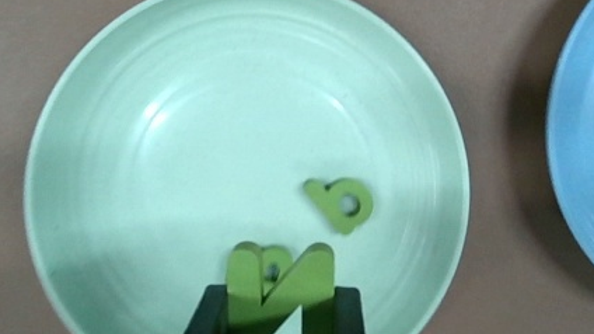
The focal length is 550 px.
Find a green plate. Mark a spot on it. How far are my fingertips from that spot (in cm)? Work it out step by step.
Where the fingertips would meet: at (281, 333), depth ≈ 16.4 cm
Green plate: at (234, 90), depth ≈ 26.0 cm
Ahead = object depth − fingertip depth = 26.0 − 16.4 = 9.6 cm
Right of the fingertips ≈ -2.8 cm
Down from the fingertips ≈ -8.0 cm
Total distance = √(ahead² + right² + down²) = √(9.6² + (-2.8)² + (-8.0)²) = 12.8 cm
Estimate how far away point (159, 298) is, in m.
0.26
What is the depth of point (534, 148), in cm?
27.8
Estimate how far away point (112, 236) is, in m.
0.26
